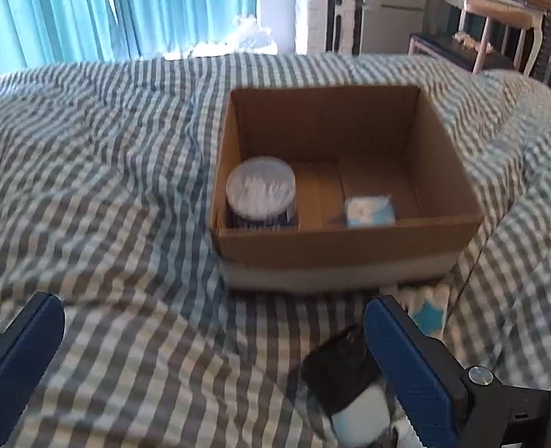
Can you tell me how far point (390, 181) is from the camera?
16.95 inches

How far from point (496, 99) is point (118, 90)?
0.717m

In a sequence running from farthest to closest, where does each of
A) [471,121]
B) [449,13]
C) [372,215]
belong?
[449,13], [471,121], [372,215]

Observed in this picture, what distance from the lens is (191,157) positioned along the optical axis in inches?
18.01

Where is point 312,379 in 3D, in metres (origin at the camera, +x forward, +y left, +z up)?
(0.263, -0.031, -0.117)

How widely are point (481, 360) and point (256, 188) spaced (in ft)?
0.849

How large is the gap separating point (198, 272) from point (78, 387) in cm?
17.9

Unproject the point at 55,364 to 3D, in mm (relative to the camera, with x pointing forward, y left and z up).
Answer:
(192, 133, -93)

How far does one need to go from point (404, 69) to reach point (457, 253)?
1.412 ft

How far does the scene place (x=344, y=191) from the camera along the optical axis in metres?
0.421

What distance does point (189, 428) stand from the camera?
0.627 feet

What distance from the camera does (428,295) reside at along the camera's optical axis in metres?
0.301

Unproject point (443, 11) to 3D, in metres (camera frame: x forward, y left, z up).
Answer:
(1.948, -1.154, 1.315)

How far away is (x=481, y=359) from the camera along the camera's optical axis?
0.922ft

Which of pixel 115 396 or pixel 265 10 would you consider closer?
pixel 115 396

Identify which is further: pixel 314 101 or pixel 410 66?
pixel 410 66

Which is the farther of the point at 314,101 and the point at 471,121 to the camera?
the point at 471,121

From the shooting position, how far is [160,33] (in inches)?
83.71

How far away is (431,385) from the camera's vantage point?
0.249 feet

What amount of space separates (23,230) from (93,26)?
1.715 m

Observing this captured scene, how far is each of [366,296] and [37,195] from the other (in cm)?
33.4

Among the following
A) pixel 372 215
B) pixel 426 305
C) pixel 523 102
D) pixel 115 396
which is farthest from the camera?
pixel 523 102

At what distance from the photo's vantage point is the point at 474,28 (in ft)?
5.607
